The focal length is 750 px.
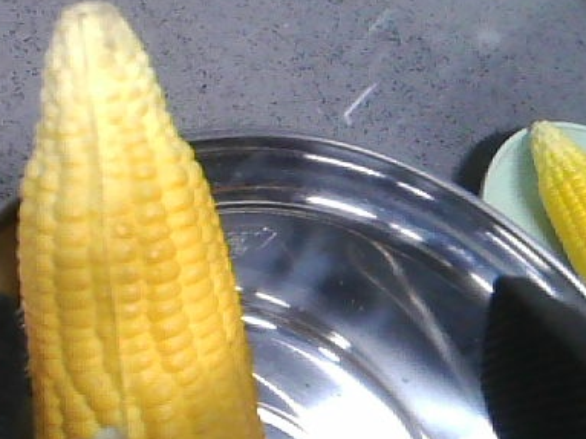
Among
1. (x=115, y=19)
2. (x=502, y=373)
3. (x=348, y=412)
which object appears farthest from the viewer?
(x=348, y=412)

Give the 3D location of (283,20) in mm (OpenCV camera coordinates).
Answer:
(-5, -118, 442)

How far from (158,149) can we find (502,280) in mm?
68

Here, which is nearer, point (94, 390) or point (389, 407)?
point (94, 390)

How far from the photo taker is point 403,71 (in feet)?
1.544

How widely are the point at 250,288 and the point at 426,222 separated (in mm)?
59

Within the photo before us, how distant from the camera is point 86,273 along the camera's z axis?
136 millimetres

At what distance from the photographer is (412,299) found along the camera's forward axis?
0.247 m

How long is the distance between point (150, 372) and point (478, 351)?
13.6cm

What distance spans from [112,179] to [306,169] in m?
0.089

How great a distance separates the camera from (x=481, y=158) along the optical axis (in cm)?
46.3

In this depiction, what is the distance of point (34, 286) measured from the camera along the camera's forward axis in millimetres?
139

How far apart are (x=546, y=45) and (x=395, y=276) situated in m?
0.378

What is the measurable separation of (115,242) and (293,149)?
0.088m

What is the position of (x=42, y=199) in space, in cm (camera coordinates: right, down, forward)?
(-4.6, -0.4, 13.7)

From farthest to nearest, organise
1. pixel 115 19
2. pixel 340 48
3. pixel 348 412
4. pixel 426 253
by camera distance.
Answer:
pixel 340 48, pixel 348 412, pixel 426 253, pixel 115 19

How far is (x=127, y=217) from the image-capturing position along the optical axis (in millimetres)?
139

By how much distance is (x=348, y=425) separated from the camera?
0.888 ft

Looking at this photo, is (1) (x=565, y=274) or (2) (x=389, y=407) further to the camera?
(2) (x=389, y=407)

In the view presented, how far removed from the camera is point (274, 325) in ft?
0.840

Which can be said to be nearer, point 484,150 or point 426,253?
point 426,253

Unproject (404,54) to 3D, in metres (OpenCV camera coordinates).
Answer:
(0.071, -0.105, 0.480)

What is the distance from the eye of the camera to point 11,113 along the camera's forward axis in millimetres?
323
